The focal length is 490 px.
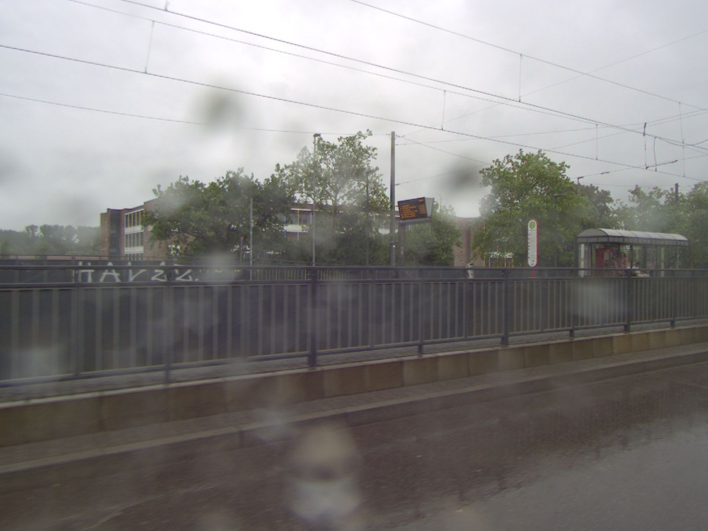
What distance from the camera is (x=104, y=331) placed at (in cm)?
370

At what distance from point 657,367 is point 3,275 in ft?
50.0

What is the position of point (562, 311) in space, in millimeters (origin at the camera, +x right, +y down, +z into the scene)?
(2950, 618, 7119)

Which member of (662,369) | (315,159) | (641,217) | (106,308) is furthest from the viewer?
(641,217)

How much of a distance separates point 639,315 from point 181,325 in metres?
7.33

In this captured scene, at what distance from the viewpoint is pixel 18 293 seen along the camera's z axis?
1087 cm

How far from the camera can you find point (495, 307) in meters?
6.38

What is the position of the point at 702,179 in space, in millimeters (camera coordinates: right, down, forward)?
(44257, -10620, 64995)

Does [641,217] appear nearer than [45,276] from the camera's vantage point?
No

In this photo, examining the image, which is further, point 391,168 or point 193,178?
point 391,168

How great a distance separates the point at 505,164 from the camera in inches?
1874

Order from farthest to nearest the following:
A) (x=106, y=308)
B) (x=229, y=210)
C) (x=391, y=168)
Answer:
(x=391, y=168) → (x=229, y=210) → (x=106, y=308)

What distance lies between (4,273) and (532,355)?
13721mm

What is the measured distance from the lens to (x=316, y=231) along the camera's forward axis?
3958 centimetres

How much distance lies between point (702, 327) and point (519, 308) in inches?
191

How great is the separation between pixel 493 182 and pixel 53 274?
39.4 metres

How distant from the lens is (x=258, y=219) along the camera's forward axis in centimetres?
3630

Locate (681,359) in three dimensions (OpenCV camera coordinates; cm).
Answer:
(492, 136, 771)

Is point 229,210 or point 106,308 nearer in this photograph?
point 106,308

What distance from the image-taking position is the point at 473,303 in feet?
20.1

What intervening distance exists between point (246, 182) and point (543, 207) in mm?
27167

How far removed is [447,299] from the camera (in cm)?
588

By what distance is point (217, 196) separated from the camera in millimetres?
29662
